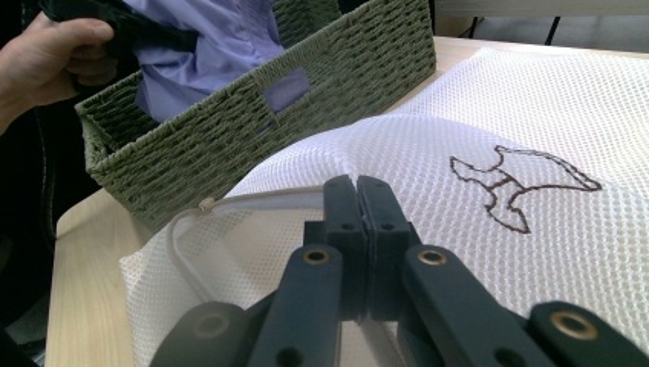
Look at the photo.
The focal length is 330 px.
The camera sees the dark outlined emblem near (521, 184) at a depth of 18.8 cm.
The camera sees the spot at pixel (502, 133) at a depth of 29.0 cm.
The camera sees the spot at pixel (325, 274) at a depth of 6.6 cm.
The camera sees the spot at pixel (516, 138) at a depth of 27.9 cm.
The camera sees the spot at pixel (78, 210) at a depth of 48.1 cm.
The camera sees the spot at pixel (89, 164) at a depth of 25.4 cm.
